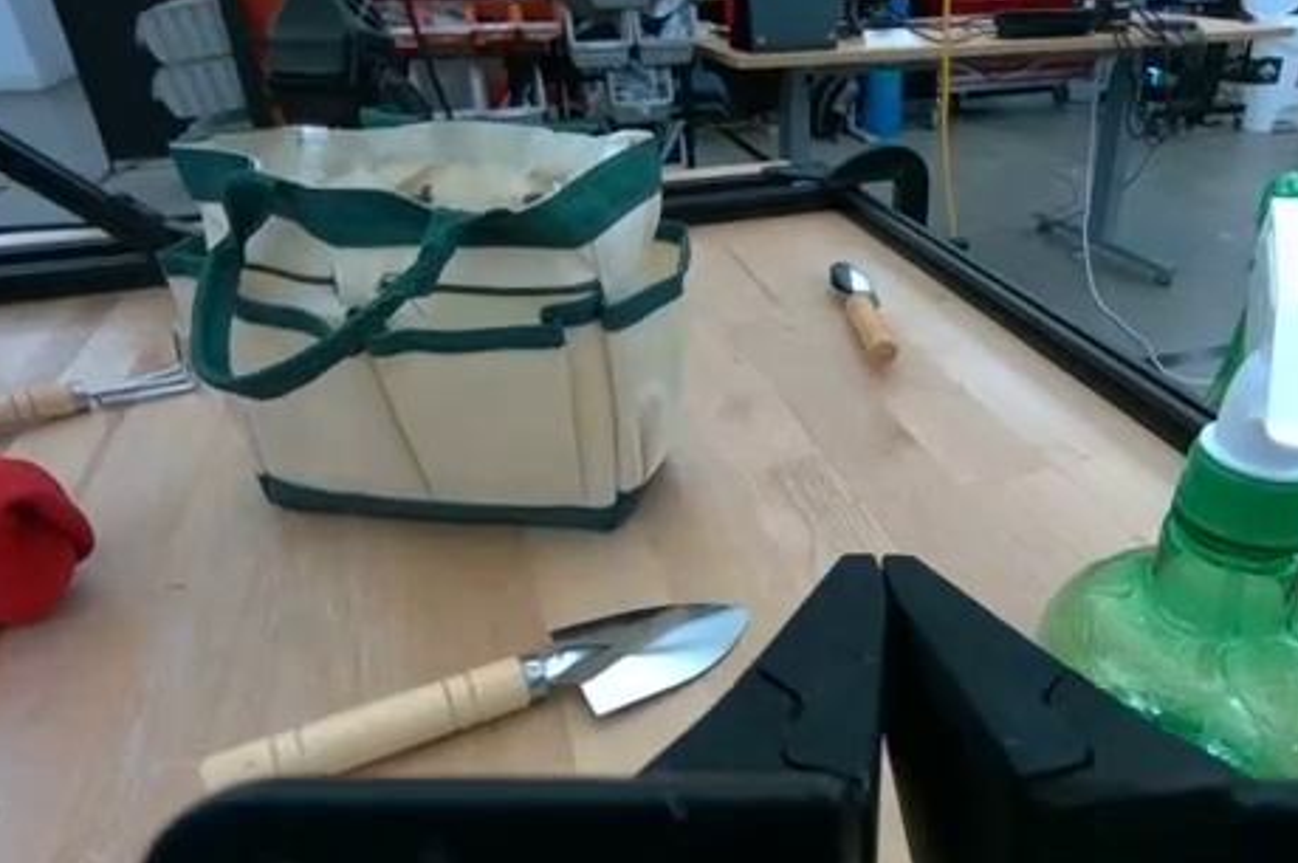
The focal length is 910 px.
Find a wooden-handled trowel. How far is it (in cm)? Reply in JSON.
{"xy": [625, 655], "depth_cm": 31.3}
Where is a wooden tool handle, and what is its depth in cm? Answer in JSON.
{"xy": [368, 734], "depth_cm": 27.3}
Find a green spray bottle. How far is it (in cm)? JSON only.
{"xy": [1189, 624], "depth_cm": 22.4}
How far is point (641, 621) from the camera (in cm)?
33.2
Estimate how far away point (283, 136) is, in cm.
39.7
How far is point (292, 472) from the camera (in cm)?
38.0
